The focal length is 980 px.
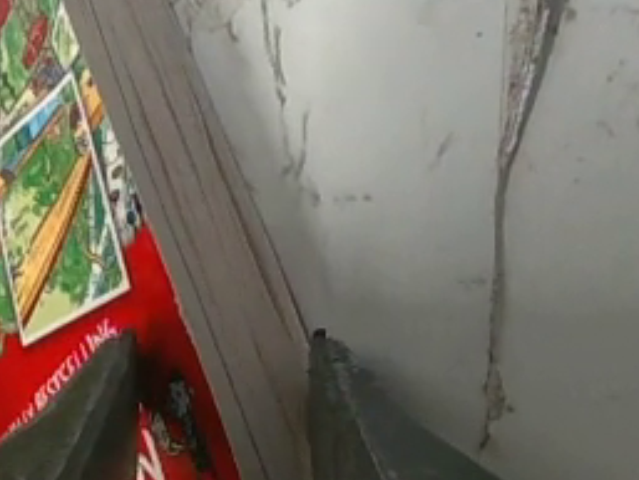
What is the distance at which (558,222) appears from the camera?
0.429 feet

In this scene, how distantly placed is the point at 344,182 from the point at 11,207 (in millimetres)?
69

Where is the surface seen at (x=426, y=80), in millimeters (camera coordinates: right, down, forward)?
(15, -23, 143)

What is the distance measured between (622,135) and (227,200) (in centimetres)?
6.6

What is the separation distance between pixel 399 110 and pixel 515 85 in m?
0.019

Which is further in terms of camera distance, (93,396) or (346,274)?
(346,274)

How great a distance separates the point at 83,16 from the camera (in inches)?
6.53

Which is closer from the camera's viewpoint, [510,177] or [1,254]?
[510,177]

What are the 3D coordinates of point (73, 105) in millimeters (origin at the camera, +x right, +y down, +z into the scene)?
(-43, -23, 165)

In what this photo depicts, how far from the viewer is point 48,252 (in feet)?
0.570

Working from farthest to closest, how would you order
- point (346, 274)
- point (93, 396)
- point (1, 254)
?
point (1, 254)
point (346, 274)
point (93, 396)

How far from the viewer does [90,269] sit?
0.165m

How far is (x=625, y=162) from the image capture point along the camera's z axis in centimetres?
12.4

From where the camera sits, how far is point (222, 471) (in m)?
0.146

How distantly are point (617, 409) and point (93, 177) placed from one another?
0.090m

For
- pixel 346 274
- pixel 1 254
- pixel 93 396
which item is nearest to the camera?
pixel 93 396

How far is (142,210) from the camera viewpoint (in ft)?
0.506

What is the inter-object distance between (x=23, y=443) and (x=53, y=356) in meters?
0.079

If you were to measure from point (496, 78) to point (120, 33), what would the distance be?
0.069m

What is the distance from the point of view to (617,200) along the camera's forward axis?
4.94 inches

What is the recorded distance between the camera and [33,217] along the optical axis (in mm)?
177

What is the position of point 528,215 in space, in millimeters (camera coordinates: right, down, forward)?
(28, -3, 133)
